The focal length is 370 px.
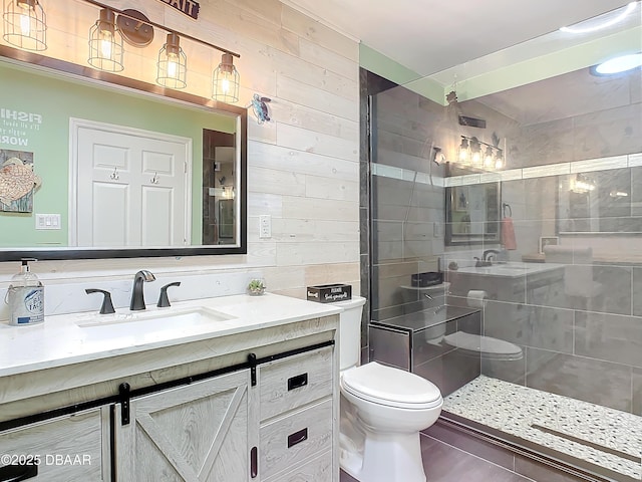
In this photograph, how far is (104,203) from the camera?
142 cm

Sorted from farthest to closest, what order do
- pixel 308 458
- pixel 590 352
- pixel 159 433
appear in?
1. pixel 590 352
2. pixel 308 458
3. pixel 159 433

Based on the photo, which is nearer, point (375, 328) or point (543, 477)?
point (543, 477)

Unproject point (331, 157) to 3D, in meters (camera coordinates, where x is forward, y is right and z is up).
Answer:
(2.26, 0.06, 0.51)

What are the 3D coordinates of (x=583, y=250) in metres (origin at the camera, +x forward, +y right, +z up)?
(2.45, 1.73, -0.06)

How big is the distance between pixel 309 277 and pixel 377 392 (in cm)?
73

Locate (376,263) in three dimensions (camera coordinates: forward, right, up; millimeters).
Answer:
(2566, 385, -156)

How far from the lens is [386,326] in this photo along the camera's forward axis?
2.40 meters

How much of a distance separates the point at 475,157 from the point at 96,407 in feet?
9.38

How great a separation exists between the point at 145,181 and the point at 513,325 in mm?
2628

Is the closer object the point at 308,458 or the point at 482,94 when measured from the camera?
the point at 308,458

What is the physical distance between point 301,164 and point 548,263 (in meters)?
1.87

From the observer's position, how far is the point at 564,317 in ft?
8.30

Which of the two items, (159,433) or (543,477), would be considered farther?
(543,477)

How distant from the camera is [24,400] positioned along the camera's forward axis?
826 mm

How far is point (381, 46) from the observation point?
2547mm

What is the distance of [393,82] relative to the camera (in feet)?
8.95

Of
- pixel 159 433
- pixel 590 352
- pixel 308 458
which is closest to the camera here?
pixel 159 433

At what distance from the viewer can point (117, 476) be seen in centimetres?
94

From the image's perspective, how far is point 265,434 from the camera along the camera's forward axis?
1256 mm

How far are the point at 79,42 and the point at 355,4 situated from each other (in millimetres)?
1420

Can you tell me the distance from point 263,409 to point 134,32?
1506mm

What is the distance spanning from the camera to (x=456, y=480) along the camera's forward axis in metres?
1.80
